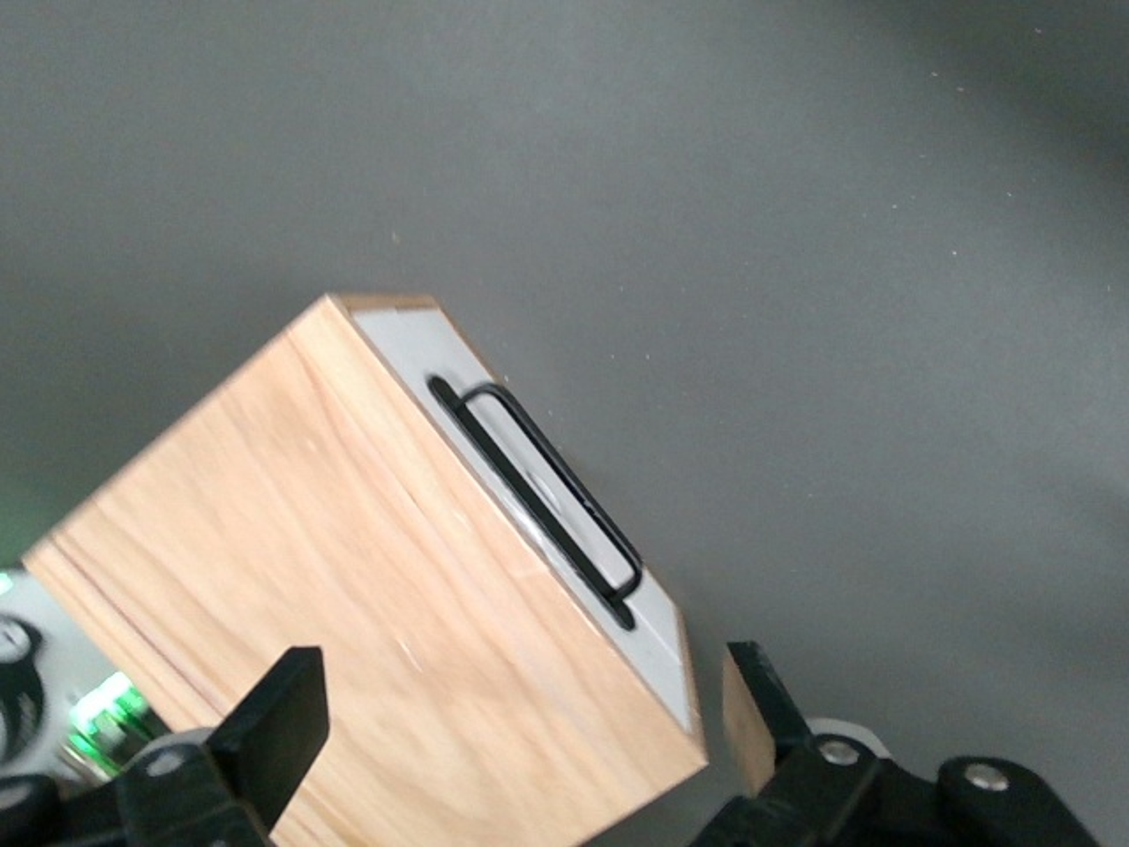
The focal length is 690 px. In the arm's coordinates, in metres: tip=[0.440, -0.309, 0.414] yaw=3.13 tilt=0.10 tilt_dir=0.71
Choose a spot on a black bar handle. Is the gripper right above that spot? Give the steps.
Black bar handle: at (456, 404)
Spot straight below the gripper: (597, 425)
Error right in the image: about -0.079 m
Error up in the image: about 0.038 m
Image right, in the arm's axes = (cos(yaw), sin(yaw)) = (cos(3.13), sin(3.13)) = (-1.000, 0.012)
Image up, in the arm's axes = (-sin(yaw), cos(yaw)) = (-0.012, -1.000)
Move = error right * image right + error up * image up = -0.079 * (-1.000, 0.012) + 0.038 * (-0.012, -1.000) = (0.079, -0.039) m
Goal = tip + move = (0.440, -0.309) + (0.079, -0.039) = (0.519, -0.348) m
Distance to move = sqrt(0.079^2 + (-0.039)^2) = 0.088 m
Lined up (within 0.02 m)? 0.088 >= 0.02, so no
